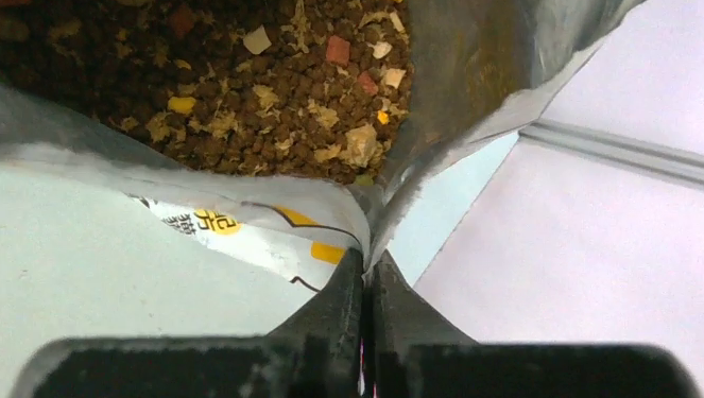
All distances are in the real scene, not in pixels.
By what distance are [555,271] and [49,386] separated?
61.4cm

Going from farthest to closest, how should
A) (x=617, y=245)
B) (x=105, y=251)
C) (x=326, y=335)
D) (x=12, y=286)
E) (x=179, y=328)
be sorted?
(x=617, y=245) > (x=179, y=328) > (x=105, y=251) > (x=12, y=286) > (x=326, y=335)

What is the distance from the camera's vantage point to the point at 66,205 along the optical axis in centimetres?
29.3

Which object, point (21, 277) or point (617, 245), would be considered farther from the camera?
point (617, 245)

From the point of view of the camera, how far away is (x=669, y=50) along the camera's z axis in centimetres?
47.4

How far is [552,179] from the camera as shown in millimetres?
649

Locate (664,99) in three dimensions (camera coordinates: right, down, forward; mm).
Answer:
(370, -118, 524)

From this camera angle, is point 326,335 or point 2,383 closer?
point 326,335

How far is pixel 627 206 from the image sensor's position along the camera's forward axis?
581 mm

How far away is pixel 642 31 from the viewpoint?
478 millimetres

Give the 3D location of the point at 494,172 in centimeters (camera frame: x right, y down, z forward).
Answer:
(21.4, -4.0, 67.8)

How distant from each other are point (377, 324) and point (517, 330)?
52.2 cm

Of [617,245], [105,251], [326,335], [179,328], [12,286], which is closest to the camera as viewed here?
[326,335]

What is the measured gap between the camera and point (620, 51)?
0.514 meters

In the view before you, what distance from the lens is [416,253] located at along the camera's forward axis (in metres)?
0.600

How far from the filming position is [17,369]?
0.306 meters

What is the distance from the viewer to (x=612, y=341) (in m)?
0.501

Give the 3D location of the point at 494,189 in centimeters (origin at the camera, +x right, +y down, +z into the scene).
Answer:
(21.4, -1.4, 67.8)

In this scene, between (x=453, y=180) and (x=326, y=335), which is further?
(x=453, y=180)

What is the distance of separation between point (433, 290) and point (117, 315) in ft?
1.337

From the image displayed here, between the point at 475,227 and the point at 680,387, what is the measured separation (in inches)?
25.36

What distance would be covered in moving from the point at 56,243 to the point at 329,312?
0.904 ft

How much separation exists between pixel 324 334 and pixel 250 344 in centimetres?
4.6
